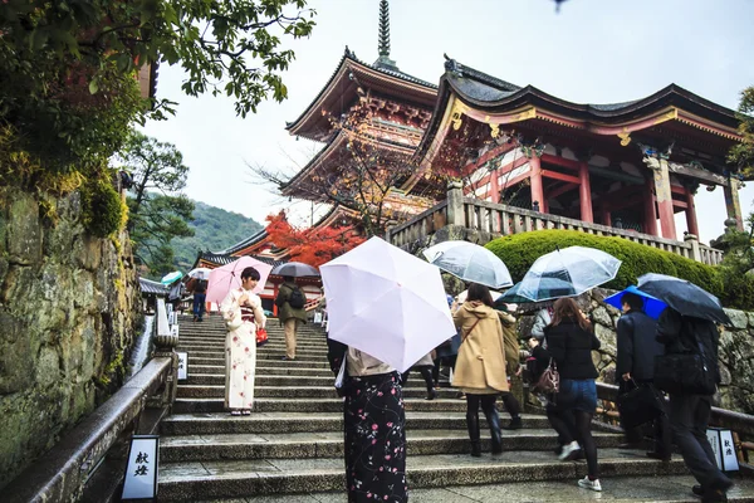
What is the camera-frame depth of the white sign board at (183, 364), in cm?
661.7
